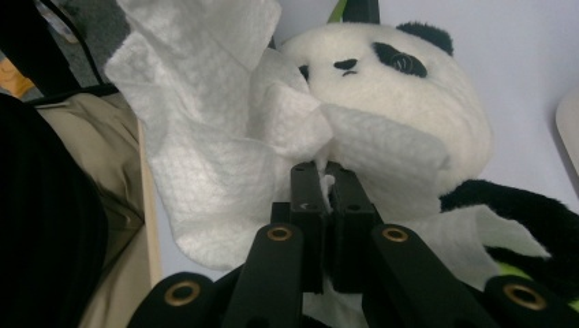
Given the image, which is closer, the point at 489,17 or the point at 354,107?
the point at 354,107

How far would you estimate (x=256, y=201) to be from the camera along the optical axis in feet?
0.351

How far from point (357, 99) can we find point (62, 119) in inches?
13.16

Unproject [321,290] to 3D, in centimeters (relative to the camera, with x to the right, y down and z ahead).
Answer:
(0.9, 3.4, 7.9)

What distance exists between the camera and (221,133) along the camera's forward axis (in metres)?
0.103

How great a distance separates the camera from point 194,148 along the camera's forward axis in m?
0.104

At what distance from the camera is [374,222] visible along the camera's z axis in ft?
0.250

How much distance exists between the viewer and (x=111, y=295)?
29.3 cm

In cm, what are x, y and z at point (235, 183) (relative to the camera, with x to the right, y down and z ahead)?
(-1.9, 0.7, 10.4)

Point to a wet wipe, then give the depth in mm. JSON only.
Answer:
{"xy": [226, 137], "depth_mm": 103}

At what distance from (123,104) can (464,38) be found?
14.58 inches

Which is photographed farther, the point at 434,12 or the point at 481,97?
the point at 434,12

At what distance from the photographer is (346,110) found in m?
0.103

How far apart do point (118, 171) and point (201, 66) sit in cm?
27.4

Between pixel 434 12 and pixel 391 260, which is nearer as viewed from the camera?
pixel 391 260

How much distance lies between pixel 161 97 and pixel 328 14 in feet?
0.716

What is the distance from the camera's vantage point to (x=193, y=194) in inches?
4.08

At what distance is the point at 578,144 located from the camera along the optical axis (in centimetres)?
22.1
